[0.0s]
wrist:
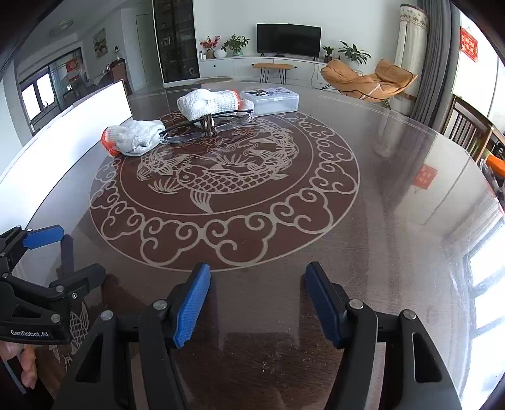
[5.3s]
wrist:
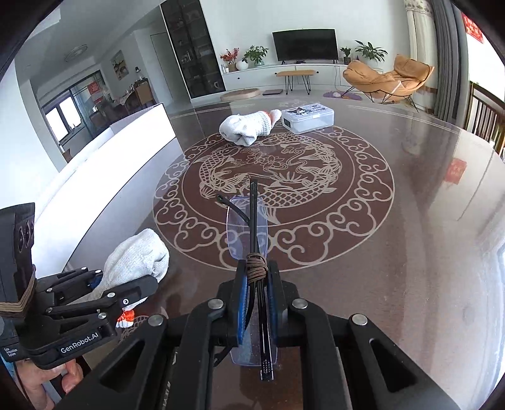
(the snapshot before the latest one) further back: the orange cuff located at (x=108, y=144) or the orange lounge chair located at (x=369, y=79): the orange lounge chair
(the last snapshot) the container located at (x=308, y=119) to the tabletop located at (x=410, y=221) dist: 23.5 cm
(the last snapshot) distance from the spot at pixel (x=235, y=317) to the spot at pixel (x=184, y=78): 400.8 cm
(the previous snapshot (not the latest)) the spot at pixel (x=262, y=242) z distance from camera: 14.2 cm
